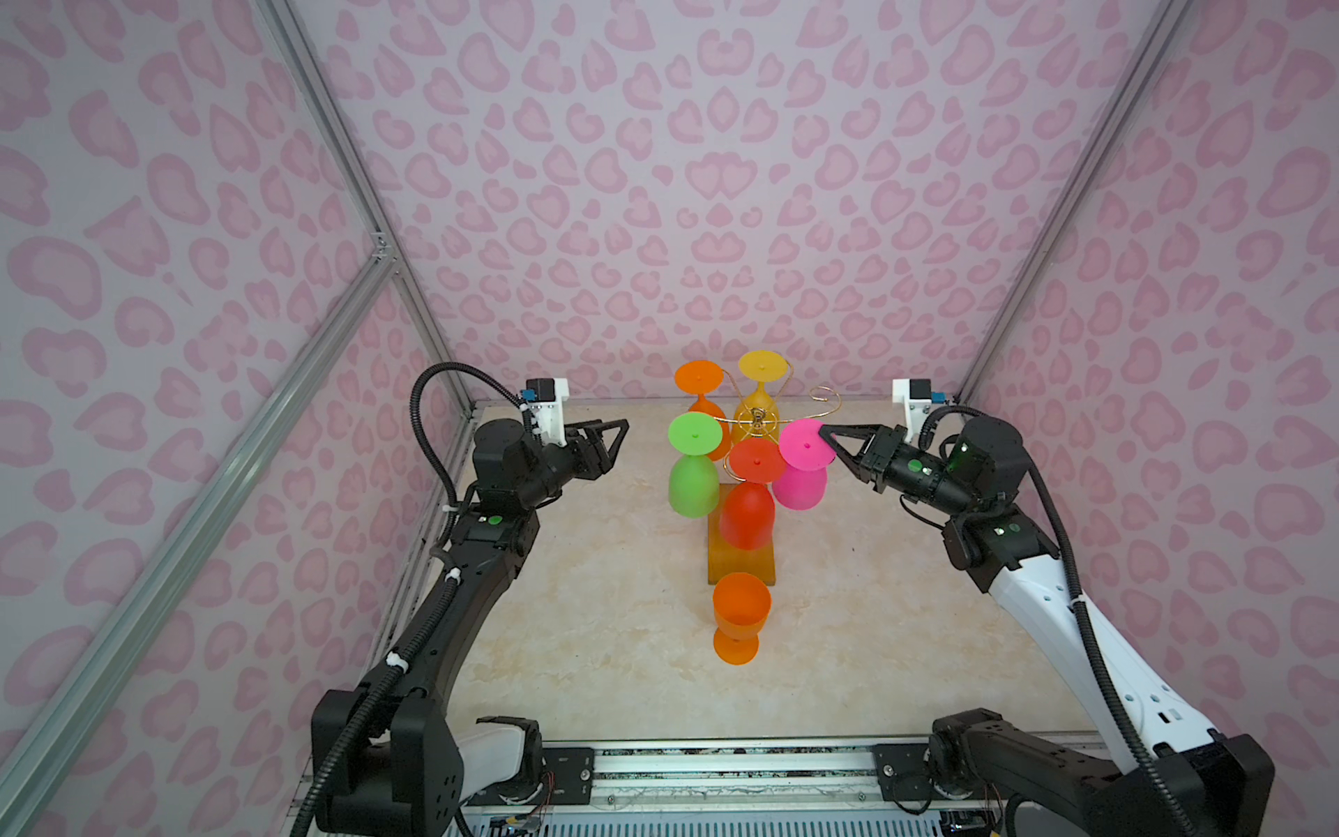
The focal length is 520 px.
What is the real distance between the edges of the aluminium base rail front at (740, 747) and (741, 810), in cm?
7.6
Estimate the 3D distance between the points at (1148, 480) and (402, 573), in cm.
128.0
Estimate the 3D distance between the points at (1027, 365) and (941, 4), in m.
0.652
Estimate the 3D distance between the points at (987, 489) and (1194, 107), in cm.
64.4
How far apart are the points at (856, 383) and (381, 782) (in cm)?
112.5
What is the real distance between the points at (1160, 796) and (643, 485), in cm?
84.7
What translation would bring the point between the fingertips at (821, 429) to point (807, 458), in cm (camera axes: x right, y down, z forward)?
-2.2, 3.8, -1.7
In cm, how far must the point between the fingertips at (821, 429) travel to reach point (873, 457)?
9.7
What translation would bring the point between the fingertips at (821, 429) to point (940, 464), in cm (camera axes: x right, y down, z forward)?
12.0, 4.4, -8.0
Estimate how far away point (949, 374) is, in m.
1.223
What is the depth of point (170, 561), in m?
0.538
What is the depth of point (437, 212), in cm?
91.7
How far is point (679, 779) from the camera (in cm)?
75.8
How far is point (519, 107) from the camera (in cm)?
80.5
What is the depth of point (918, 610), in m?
0.908
